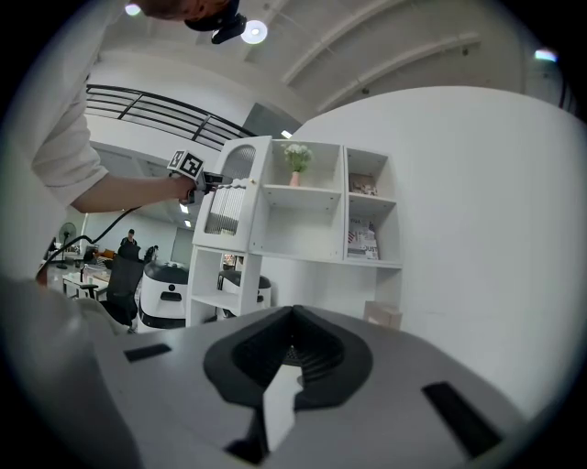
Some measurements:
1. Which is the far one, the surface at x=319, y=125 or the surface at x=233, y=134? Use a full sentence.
Between the surface at x=233, y=134 and the surface at x=319, y=125, the one that lies farther from the camera is the surface at x=233, y=134.
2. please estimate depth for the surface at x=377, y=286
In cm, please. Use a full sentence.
From where the picture was taken, the surface at x=377, y=286 is about 70.9 cm away.
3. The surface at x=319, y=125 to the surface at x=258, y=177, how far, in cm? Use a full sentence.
A straight line from the surface at x=319, y=125 to the surface at x=258, y=177 would be 185.1 cm long.
